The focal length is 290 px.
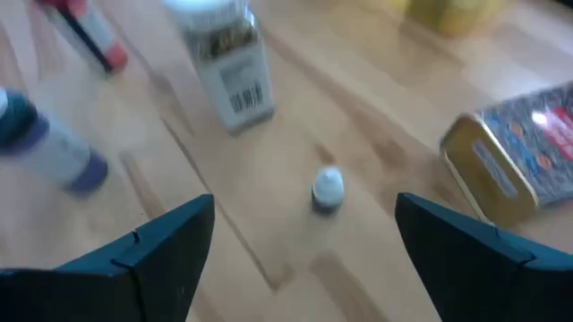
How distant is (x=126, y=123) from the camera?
0.24 metres

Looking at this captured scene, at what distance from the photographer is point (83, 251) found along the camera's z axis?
0.19 metres

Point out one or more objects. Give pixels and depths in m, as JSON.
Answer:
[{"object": "tiny white-capped bottle", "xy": [327, 190], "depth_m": 0.170}, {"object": "tin", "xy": [519, 161], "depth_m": 0.153}]

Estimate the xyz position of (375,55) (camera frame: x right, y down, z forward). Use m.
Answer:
(0.080, -0.093, 0.257)

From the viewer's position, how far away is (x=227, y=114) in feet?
0.66

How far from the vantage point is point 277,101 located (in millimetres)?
241

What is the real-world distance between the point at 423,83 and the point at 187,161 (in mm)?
199

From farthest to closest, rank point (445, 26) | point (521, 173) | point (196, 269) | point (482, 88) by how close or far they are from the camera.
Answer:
point (445, 26) → point (482, 88) → point (521, 173) → point (196, 269)

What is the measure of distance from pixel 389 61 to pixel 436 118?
0.07 metres

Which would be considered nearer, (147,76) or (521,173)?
(521,173)

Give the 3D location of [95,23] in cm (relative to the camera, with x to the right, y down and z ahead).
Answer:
(-15.6, -11.3, 23.6)

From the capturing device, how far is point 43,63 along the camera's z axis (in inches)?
11.27

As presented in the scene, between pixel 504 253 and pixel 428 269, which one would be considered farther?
pixel 428 269

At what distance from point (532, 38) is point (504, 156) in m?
0.17

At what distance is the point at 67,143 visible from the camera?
7.24 inches

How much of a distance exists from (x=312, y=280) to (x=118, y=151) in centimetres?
17.6

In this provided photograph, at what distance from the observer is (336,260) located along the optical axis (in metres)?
0.18

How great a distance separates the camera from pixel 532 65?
239 mm
